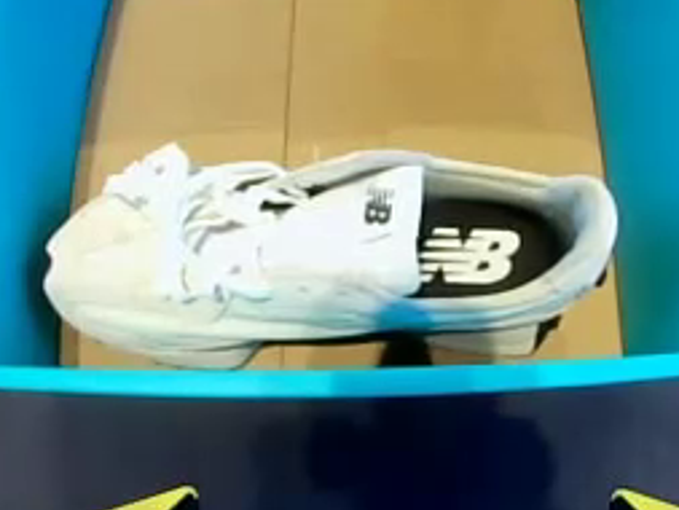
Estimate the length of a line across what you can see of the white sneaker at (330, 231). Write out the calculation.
Actual size ≈ 7.6 cm
Endpoints: (328, 340), (332, 163)
Size in pixels = √((332 − 328)² + (340 − 163)²) = 177 px
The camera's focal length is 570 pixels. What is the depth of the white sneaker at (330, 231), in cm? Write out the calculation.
Depth = focal length × actual size / size in pixels = 570 × 7.6 / 177 = 24.5 cm
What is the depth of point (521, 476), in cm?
32.6
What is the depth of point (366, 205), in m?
0.220
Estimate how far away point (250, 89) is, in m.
0.340
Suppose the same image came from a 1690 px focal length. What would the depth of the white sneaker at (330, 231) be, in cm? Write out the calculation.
Depth = focal length × actual size / size in pixels = 1690 × 7.6 / 177 = 72.6 cm
